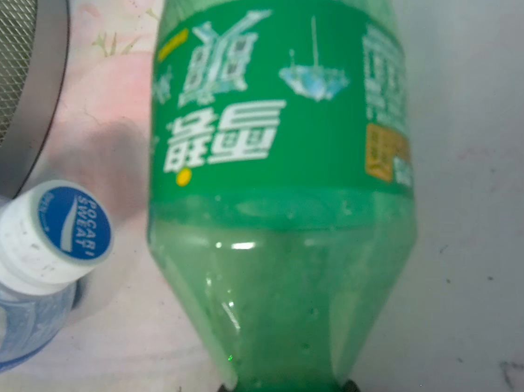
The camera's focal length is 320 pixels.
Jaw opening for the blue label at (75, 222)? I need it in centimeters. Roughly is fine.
2 centimeters
